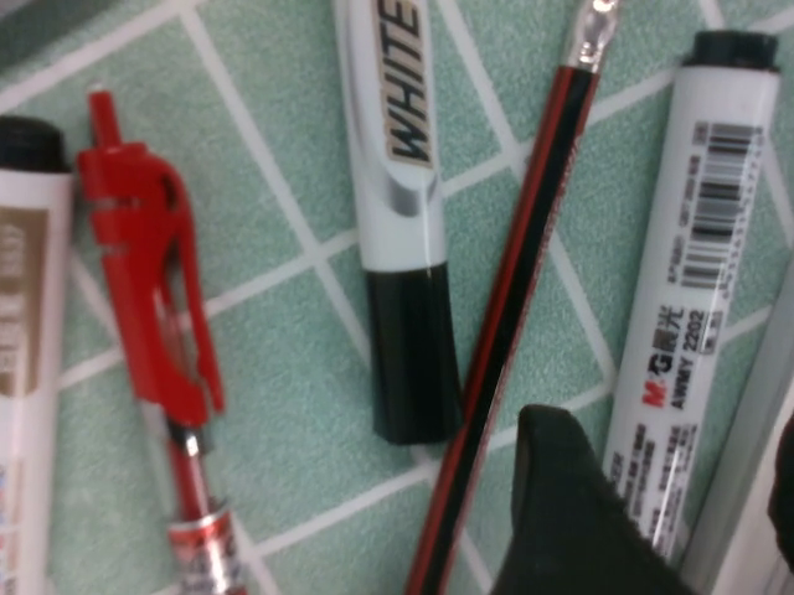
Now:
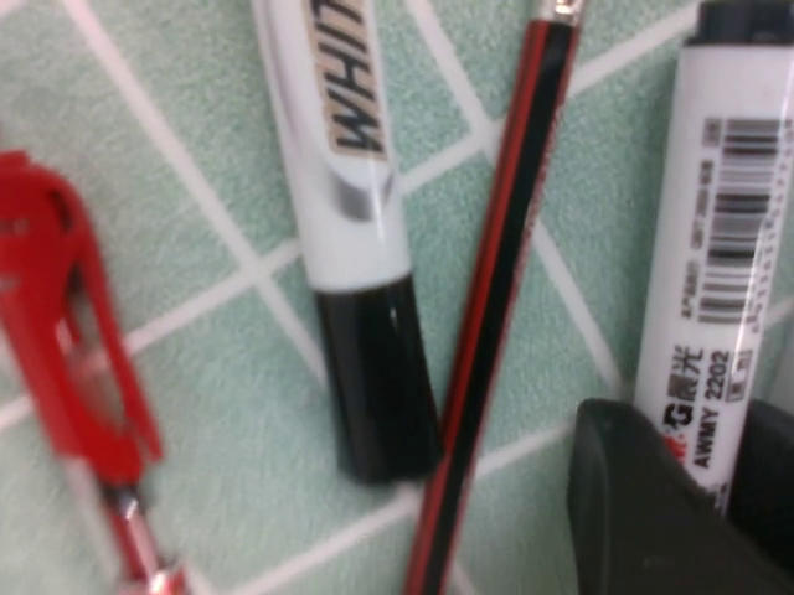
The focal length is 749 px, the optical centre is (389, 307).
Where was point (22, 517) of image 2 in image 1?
[97, 455]
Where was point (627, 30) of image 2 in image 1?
[635, 76]
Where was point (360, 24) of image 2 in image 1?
[419, 60]
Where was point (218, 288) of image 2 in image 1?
[283, 267]
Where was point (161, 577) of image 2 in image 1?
[210, 516]
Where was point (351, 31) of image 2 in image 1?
[411, 66]
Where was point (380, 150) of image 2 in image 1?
[427, 160]
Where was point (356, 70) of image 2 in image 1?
[413, 95]
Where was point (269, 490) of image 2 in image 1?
[309, 446]
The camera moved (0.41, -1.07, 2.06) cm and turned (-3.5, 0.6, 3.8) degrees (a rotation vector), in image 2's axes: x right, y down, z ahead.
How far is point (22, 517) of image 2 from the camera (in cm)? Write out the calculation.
In image 1: (97, 455)
Lens distortion: small
With the camera's turn undone = (97, 455) rotated by (3.5, -0.6, -3.8) degrees = (100, 428)
Parallax in y = 428 − 517 = -89 px
Pixels from centre = 428 − 307 = 121 px
Depth = (focal length × move down − pixels from centre × move ahead) / parallax = (749 × (-1.07) − 121 × 2.06) / (-89) = (-801.43 − 249.26) / (-89) = -1050.69 / (-89) = 11.8 cm
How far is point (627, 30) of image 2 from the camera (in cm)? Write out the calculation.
In image 1: (635, 76)
Lens distortion: small
With the camera's turn undone = (635, 76) rotated by (3.5, -0.6, -3.8) degrees = (614, 10)
Parallax in y = 10 − 30 = -20 px
Pixels from centre = 10 − 307 = -297 px
Depth = (focal length × move down − pixels from centre × move ahead) / parallax = (749 × (-1.07) − (-297) × 2.06) / (-20) = (-801.43 − (-611.82)) / (-20) = -189.61 / (-20) = 9.5 cm
